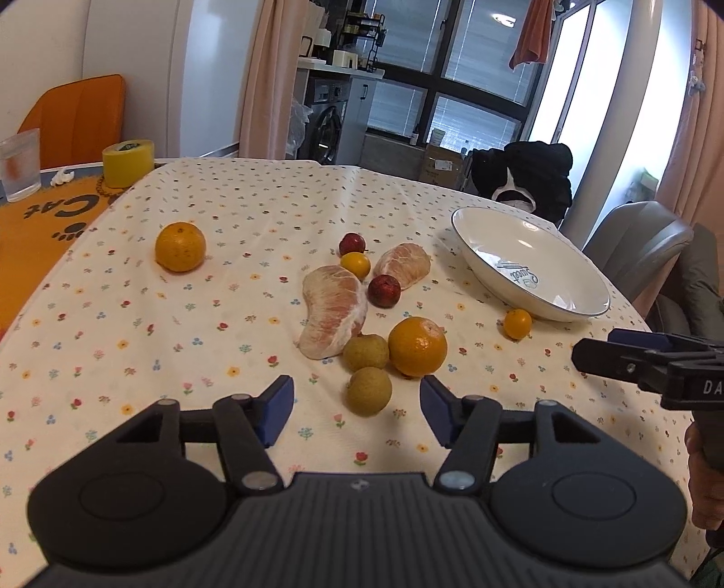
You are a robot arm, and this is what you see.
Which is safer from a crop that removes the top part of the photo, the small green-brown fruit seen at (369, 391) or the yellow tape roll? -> the small green-brown fruit
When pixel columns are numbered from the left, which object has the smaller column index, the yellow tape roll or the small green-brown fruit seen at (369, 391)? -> the yellow tape roll
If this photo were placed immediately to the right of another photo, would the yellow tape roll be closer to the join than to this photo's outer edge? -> yes
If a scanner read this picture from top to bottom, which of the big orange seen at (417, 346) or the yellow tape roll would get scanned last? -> the big orange
